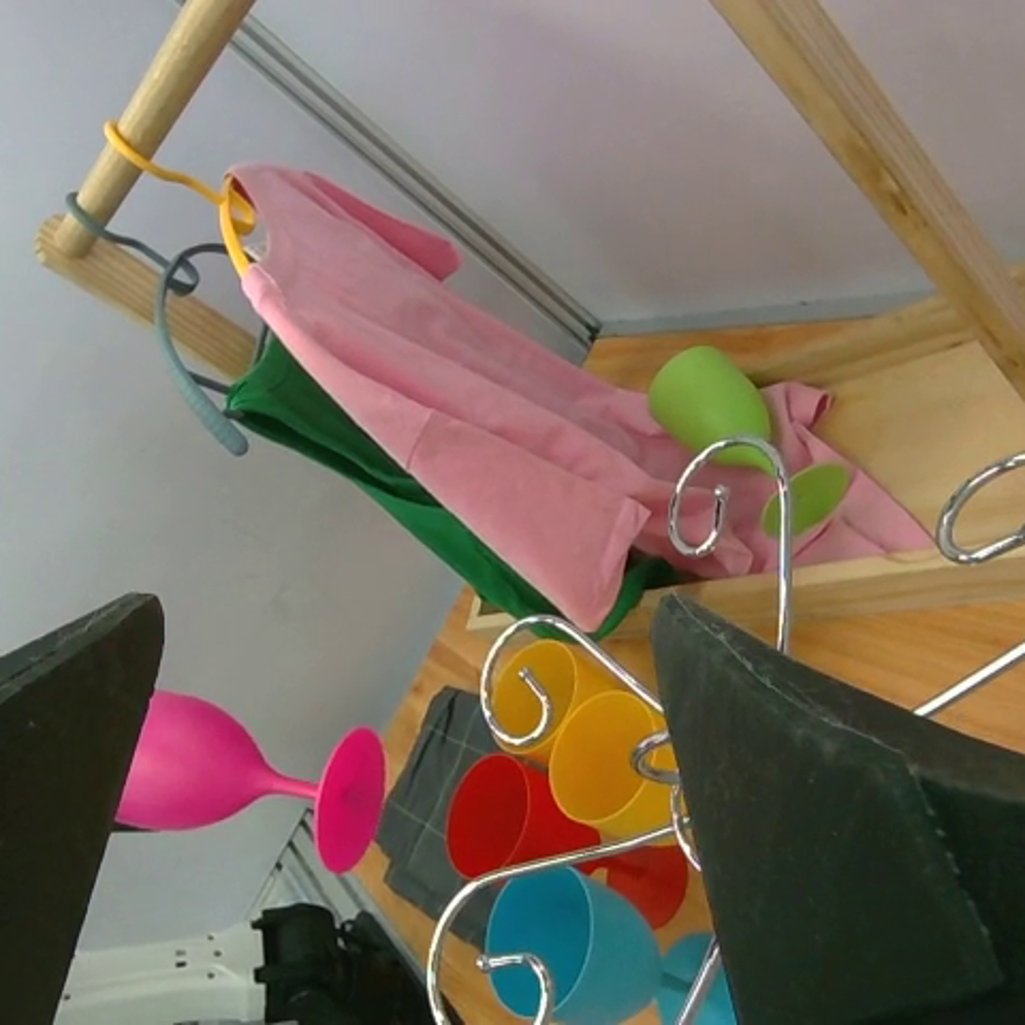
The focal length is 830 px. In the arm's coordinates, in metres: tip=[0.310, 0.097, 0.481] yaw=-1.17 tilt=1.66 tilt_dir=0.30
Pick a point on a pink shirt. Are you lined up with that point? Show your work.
Pink shirt: pixel (547, 458)
Going straight down, the gripper lands: right of the picture
Gap right in the picture ≈ -0.120 m
Gap up in the picture ≈ 0.345 m
Picture right, in the arm's axes = (cos(yaw), sin(yaw)) = (cos(-1.17), sin(-1.17)) = (0.390, -0.921)
Picture up, in the arm's axes = (-sin(yaw), cos(yaw)) = (0.921, 0.390)
Move = gap right · picture right + gap up · picture up = -0.120 · (0.390, -0.921) + 0.345 · (0.921, 0.390) = (0.271, 0.245) m
New position = tip + move = (0.310, 0.097) + (0.271, 0.245) = (0.581, 0.342) m
Length of the move = √(0.271² + 0.245²) = 0.365 m
Lined up (within 0.02 m)? 0.365 ≥ 0.02, so no
